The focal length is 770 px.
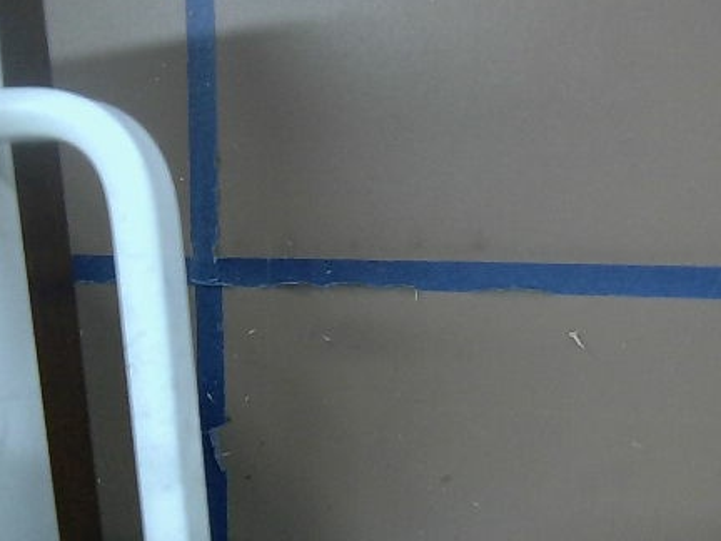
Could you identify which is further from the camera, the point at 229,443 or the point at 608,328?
the point at 229,443

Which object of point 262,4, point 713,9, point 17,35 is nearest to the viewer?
point 17,35

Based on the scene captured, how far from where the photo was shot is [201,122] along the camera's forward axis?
0.261 metres

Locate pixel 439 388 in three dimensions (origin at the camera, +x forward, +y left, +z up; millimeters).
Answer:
(254, -26, -39)

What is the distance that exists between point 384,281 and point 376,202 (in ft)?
0.085

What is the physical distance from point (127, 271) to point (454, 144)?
5.97 inches

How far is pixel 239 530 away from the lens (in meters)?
0.272

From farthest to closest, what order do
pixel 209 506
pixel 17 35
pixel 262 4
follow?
pixel 209 506 > pixel 262 4 > pixel 17 35

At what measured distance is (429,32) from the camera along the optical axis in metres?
0.244

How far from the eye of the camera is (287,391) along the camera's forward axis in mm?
264

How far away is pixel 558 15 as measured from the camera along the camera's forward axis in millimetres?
237

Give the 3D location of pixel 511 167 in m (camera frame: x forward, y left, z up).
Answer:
(0.243, -0.047, 0.032)

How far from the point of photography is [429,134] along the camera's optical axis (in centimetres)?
24.7

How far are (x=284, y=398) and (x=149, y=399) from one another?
0.493ft

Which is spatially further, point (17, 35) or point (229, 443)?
point (229, 443)

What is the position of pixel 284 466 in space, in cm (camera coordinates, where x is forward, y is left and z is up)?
(26.7, 2.6, -6.8)

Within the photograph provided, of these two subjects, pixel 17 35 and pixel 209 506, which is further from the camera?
pixel 209 506

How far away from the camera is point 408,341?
0.255 m

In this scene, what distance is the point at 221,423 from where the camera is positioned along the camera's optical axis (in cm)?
27.0

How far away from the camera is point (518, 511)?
0.830 feet

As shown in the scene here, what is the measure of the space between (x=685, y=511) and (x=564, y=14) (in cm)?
16.0

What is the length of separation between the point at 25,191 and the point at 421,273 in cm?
13.9

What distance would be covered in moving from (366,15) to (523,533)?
0.577ft
